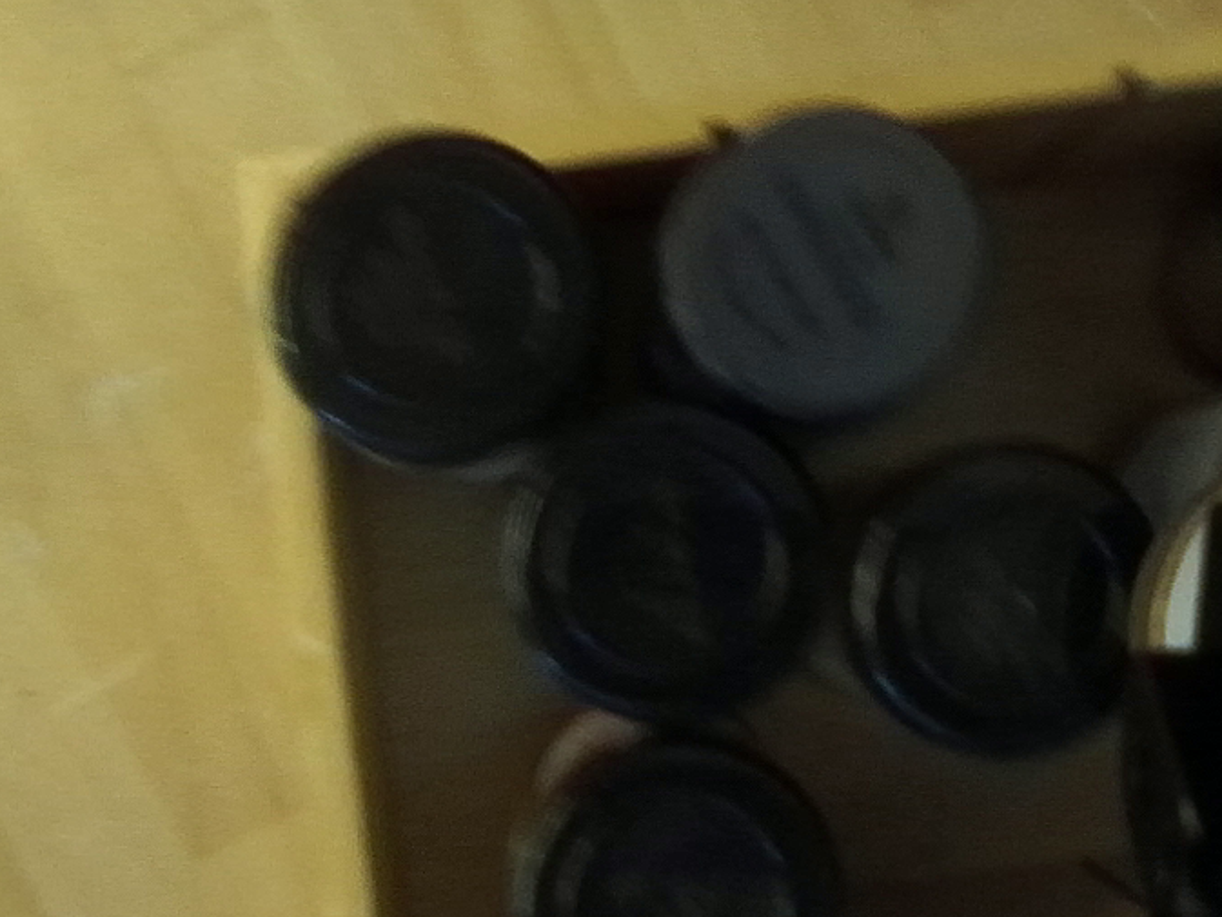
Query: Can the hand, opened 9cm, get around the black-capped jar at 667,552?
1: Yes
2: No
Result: 1
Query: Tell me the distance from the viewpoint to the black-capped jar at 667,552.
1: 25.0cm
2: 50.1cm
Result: 1
